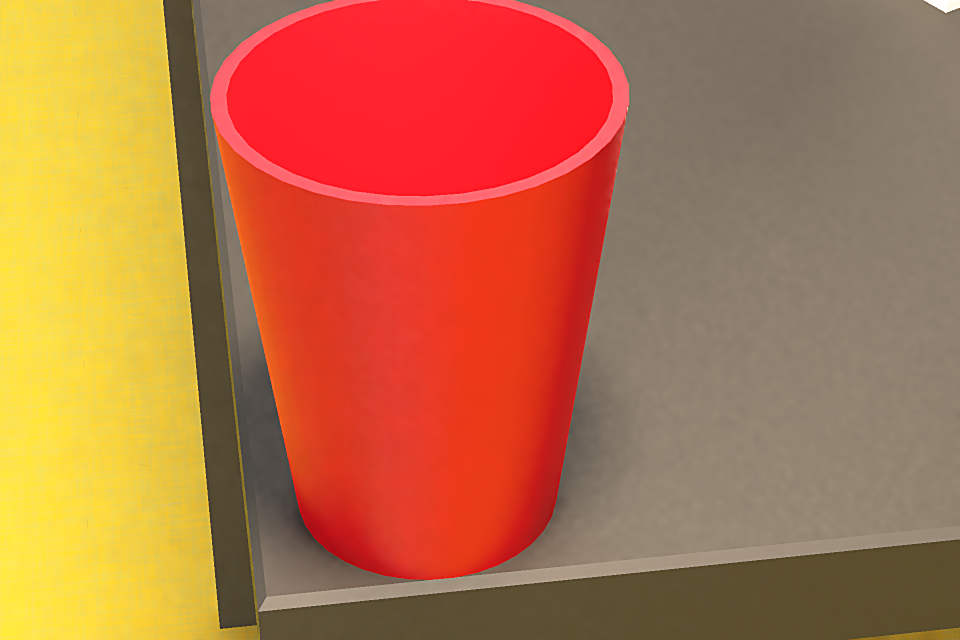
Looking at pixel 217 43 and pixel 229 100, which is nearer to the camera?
pixel 229 100

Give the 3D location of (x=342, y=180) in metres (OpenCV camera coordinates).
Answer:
(-0.029, -0.029, 0.489)

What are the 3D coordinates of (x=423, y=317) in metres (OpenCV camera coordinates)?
(-0.010, 0.000, 0.432)

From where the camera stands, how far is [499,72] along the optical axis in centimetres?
47.9

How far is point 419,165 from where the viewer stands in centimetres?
49.3

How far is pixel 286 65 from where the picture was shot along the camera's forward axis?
0.47 meters

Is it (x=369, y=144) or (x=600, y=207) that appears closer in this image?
(x=600, y=207)

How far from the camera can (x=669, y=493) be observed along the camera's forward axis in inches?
19.84

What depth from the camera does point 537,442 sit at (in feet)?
1.54

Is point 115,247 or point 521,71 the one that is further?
point 115,247

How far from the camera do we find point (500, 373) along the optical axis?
1.465ft

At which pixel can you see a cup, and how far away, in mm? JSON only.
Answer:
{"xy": [422, 291], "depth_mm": 427}

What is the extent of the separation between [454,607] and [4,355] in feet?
4.77

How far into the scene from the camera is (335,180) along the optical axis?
0.49 meters

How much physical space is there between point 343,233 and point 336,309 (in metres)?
0.02

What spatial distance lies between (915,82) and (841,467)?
6.65 inches

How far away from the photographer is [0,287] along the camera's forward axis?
196.5 cm

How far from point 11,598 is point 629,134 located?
3.705ft
